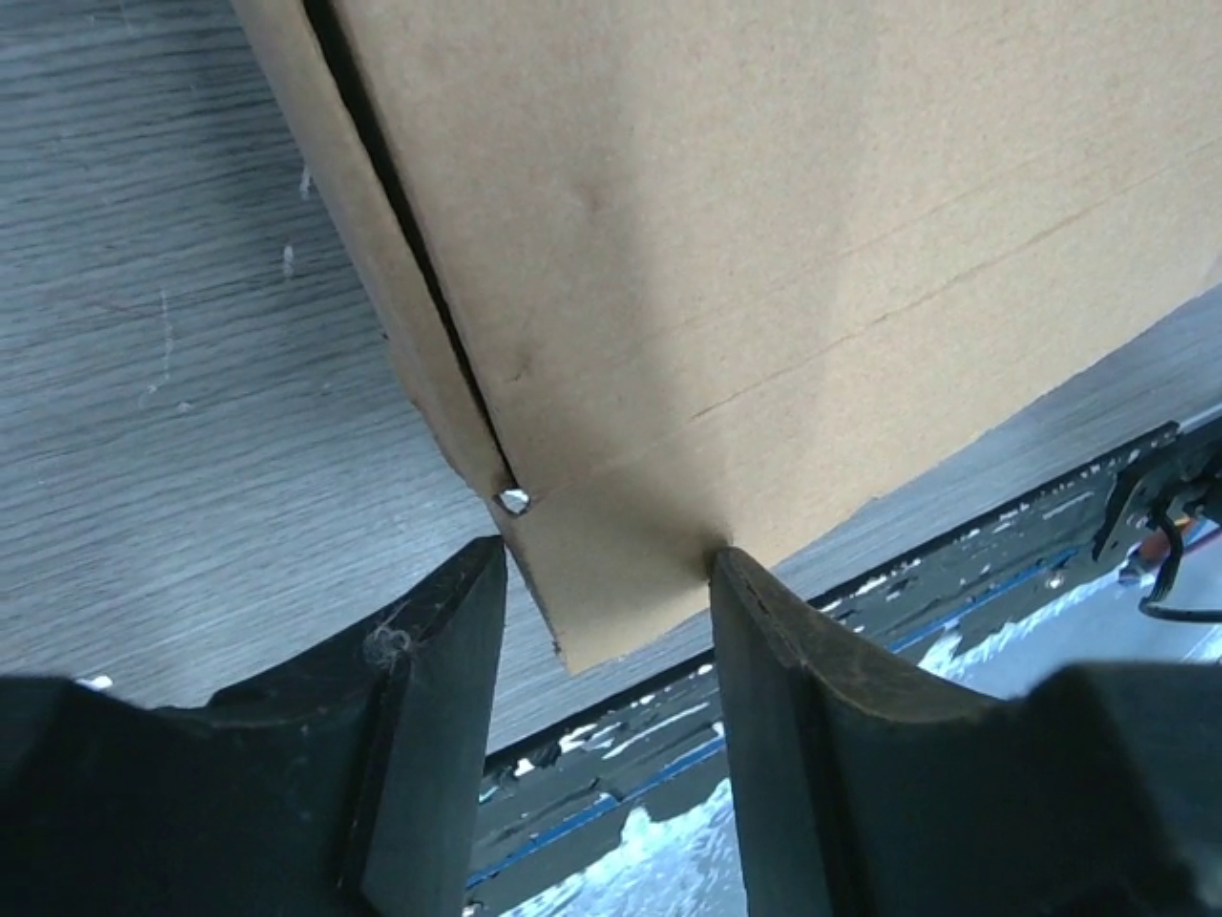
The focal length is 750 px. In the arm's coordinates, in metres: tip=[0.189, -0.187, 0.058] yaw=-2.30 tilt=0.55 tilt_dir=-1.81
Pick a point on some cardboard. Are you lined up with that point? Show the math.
Cardboard: pixel (749, 256)
Where the gripper would land: (600, 547)
Gap right in the image: about 0.017 m
Gap up in the image: about 0.062 m
Image right, in the arm's axes = (cos(yaw), sin(yaw)) = (cos(-2.30), sin(-2.30)) = (-0.666, -0.746)
Image up, in the arm's axes = (-sin(yaw), cos(yaw)) = (0.746, -0.666)
Move = gap right * image right + gap up * image up = 0.017 * (-0.666, -0.746) + 0.062 * (0.746, -0.666) = (0.035, -0.054) m
Target = tip + move = (0.189, -0.187) + (0.035, -0.054) = (0.224, -0.241) m
Distance to move = sqrt(0.035^2 + (-0.054)^2) = 0.064 m
Lined up (within 0.02 m)? 0.064 >= 0.02, so no
